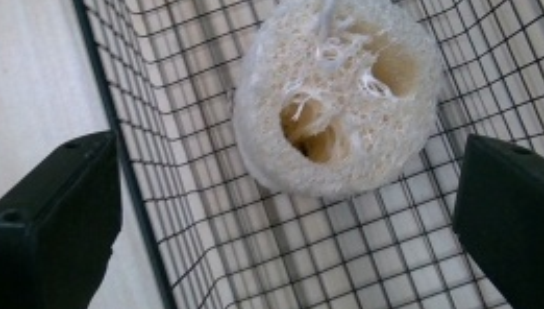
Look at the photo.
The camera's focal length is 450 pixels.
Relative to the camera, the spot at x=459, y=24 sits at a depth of 21.6 centimeters.
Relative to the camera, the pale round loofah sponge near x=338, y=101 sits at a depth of 13.3 centimeters.
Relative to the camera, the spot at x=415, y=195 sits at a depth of 21.2 centimeters.
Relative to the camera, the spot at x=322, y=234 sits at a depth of 21.2 centimeters.
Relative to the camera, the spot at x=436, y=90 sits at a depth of 13.8 centimeters.
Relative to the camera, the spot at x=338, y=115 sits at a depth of 13.4 centimeters.
